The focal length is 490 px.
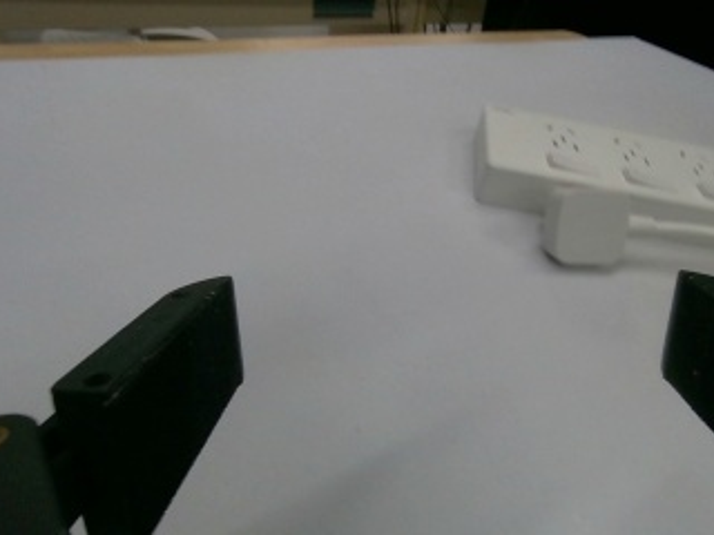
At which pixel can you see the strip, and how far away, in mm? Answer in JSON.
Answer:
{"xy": [666, 186], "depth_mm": 250}

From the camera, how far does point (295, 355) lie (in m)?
0.17

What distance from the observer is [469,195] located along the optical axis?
270 millimetres

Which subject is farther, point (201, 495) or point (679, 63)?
point (679, 63)

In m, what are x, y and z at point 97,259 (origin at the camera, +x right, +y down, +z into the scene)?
(-0.103, -0.003, 0.203)

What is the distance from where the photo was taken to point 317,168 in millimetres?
275

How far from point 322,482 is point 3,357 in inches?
4.36

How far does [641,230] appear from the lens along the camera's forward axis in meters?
0.22

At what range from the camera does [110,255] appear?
8.12 inches

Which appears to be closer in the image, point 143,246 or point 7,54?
point 143,246

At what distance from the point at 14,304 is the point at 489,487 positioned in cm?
17.4

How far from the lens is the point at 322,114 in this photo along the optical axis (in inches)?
12.99

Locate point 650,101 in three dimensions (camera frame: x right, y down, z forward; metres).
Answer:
(0.280, -0.159, 0.435)

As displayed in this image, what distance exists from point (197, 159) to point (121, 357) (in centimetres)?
21.8

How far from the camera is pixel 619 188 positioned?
24.6cm

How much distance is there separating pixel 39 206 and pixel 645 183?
0.30 meters

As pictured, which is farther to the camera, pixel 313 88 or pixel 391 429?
pixel 313 88

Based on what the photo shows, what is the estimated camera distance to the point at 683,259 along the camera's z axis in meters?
0.24
